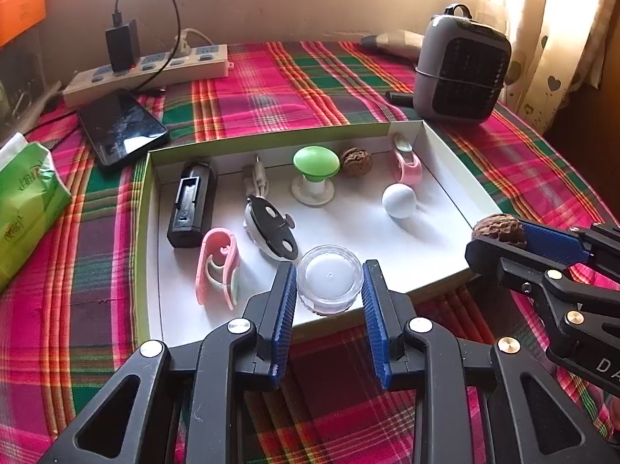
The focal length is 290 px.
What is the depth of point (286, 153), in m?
0.23
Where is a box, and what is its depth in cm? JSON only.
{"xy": [419, 252], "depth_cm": 20.1}
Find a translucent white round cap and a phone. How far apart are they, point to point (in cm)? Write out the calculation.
Translucent white round cap: at (329, 273), depth ≈ 11.4 cm
Phone: at (119, 129), depth ≈ 24.4 cm
Gap across the image ≈ 23.7 cm
Depth gap = 24.4 − 11.4 = 13.0 cm
Straight-line distance = √(gap across the image² + depth gap²) = √(23.7² + 13.0²) = 27.0 cm
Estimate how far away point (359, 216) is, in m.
0.22
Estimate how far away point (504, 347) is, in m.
0.06
